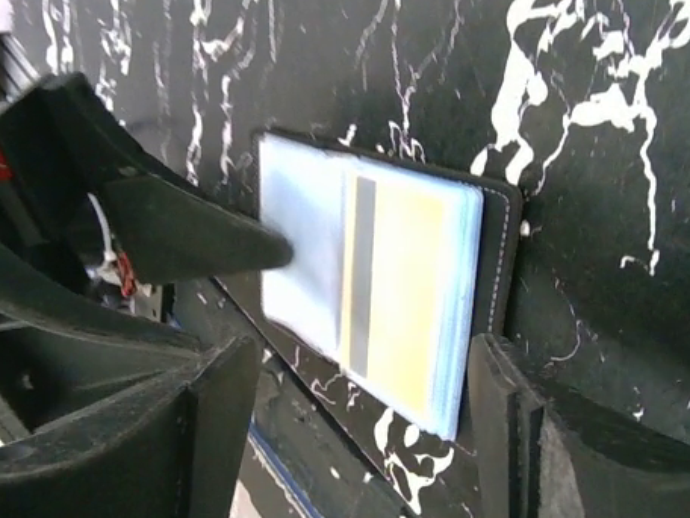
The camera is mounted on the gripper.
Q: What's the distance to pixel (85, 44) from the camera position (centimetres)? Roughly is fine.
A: Maybe 47 cm.
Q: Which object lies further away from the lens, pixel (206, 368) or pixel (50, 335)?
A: It's pixel (50, 335).
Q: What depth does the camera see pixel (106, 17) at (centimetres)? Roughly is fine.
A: It's about 42 cm away.
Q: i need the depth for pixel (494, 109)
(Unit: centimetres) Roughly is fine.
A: Roughly 19 cm from the viewpoint.
